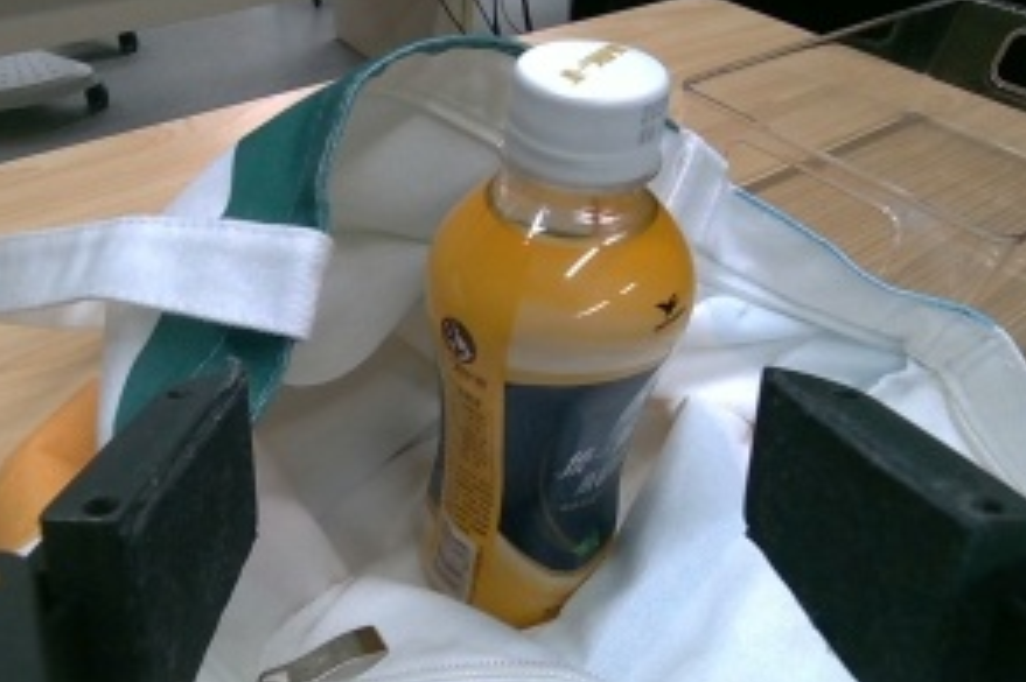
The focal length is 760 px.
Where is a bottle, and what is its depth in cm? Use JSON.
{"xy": [562, 288], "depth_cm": 14.8}
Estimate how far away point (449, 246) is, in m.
0.162
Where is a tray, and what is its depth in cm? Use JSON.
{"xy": [947, 131], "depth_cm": 48.6}
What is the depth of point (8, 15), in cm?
122.9
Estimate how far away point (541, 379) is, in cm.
15.8
